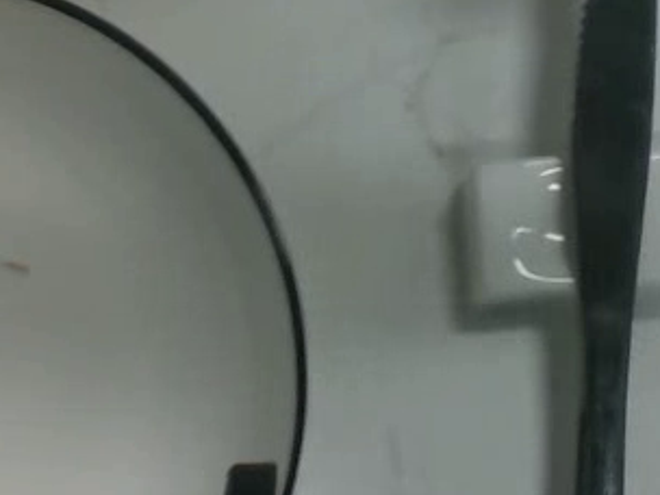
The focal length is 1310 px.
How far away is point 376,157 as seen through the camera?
303 millimetres

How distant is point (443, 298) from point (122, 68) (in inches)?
3.55

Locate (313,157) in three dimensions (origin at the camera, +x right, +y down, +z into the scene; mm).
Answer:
(-4, -21, 303)

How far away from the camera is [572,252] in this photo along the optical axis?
0.948 ft

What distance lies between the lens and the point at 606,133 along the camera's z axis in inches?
11.60

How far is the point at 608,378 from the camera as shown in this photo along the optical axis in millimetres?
288

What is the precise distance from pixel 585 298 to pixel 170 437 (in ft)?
0.316

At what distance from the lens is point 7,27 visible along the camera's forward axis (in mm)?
304

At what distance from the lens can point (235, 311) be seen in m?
0.294

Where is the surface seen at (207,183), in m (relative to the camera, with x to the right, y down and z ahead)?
(-0.028, -0.015, 0.299)

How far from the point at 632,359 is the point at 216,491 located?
9.7 cm

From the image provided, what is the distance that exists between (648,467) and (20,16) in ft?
0.572

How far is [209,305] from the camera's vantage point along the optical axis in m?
0.294

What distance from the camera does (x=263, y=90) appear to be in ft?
1.004

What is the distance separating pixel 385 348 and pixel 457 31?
7.7 centimetres

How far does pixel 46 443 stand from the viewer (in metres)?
0.290

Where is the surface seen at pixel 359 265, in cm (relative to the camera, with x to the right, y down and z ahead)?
(0.7, 0.4, 29.8)
